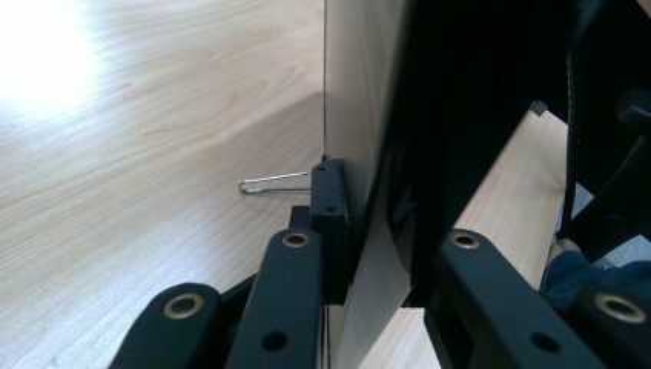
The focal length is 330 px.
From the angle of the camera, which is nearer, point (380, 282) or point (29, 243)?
point (380, 282)

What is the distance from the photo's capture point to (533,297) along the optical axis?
0.195 feet

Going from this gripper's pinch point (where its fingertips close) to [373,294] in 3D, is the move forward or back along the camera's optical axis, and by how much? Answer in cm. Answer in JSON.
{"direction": "back", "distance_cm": 3.0}

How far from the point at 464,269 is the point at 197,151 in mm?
264

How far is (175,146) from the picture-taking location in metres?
0.28

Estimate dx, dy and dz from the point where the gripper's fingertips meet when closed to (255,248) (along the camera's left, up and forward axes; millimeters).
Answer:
(63, -41, 141)

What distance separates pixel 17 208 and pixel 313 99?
0.889ft

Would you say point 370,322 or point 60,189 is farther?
point 60,189

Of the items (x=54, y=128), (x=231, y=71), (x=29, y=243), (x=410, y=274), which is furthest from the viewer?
(x=231, y=71)

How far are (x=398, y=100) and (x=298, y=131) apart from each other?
29.8 cm

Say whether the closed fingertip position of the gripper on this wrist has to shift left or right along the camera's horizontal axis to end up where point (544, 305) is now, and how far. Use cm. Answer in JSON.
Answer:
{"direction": "right", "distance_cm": 2.8}

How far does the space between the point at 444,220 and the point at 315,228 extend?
33mm

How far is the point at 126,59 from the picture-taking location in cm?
32.0

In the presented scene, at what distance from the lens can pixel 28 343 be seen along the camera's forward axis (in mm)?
182

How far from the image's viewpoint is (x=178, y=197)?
25.8 centimetres

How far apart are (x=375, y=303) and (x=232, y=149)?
243 mm

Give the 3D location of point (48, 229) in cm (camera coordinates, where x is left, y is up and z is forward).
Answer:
(18.1, -2.9, 21.6)

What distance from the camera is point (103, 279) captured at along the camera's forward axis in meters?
0.21

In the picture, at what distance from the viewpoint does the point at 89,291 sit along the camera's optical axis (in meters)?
0.20

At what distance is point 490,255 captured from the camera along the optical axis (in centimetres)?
7.2

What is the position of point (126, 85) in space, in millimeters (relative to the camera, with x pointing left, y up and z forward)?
(181, 91, 302)

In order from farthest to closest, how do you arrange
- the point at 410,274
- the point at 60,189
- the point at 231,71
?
1. the point at 231,71
2. the point at 60,189
3. the point at 410,274

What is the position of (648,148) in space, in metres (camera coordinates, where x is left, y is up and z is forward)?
(-0.371, 0.042, 0.380)

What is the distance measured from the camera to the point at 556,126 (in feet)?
1.75

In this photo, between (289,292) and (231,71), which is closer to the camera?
(289,292)

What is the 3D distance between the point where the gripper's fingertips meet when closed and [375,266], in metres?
0.04

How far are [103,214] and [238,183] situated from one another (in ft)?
0.32
